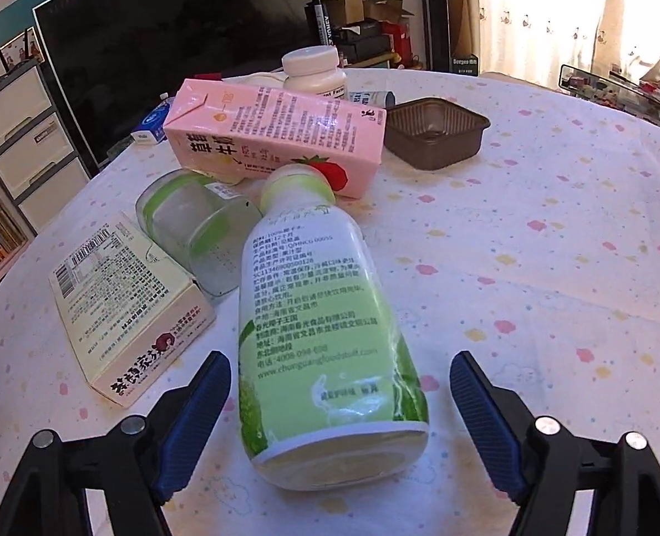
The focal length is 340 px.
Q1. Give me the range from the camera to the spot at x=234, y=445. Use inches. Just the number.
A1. 4.8

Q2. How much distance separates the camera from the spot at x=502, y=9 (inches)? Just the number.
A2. 68.2

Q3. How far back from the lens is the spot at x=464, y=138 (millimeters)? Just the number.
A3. 210

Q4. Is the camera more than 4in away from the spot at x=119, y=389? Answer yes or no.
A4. Yes.

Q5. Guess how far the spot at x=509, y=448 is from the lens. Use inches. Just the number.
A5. 2.5

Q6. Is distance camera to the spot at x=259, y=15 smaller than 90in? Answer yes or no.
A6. Yes.

